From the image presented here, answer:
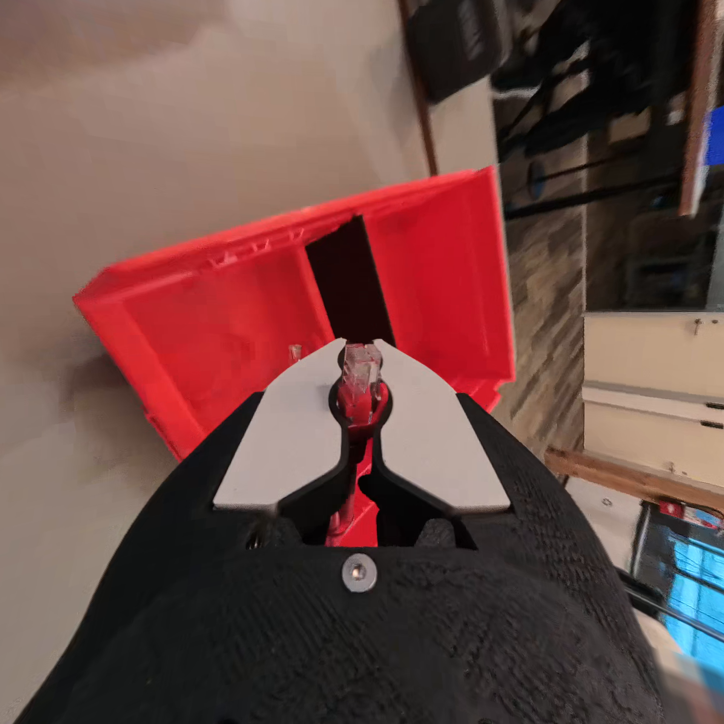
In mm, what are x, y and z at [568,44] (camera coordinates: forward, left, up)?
(1330, -904, 1390)

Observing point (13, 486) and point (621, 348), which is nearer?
point (13, 486)

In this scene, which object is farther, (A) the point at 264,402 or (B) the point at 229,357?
(B) the point at 229,357

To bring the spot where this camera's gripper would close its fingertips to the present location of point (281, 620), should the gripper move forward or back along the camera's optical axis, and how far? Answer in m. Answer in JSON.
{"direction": "back", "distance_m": 0.100}

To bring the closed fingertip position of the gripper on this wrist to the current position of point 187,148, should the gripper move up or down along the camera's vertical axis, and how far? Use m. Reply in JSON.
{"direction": "up", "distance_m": 0.130}

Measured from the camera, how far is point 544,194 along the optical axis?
2.364m

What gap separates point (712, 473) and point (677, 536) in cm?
82.6

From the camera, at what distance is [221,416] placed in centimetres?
22.7

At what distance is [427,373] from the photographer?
105mm

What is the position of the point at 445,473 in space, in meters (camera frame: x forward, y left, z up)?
(0.071, -0.019, -0.026)

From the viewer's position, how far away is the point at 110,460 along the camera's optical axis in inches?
7.41

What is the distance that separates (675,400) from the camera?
10.630ft

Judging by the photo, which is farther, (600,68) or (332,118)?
(600,68)

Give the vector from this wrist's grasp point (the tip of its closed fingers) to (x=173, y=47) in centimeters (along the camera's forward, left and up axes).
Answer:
(4.1, 11.4, 18.4)

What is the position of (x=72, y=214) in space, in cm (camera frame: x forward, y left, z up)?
(16.4, 15.7, 8.0)

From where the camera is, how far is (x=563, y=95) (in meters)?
2.151

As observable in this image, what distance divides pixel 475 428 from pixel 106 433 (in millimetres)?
215

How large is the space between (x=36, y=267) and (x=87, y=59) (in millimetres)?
115

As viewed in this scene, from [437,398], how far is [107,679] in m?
0.083

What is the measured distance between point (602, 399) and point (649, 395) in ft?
1.488

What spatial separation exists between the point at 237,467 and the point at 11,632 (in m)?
0.227

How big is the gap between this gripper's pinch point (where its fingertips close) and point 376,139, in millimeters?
262

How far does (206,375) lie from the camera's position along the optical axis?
0.216 meters

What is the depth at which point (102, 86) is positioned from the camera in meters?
0.167

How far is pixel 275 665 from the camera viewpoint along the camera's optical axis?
4.1 centimetres

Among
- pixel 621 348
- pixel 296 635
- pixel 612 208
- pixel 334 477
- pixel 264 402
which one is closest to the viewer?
pixel 296 635

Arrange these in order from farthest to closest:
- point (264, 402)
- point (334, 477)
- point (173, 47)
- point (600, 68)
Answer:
point (600, 68) > point (173, 47) > point (264, 402) > point (334, 477)
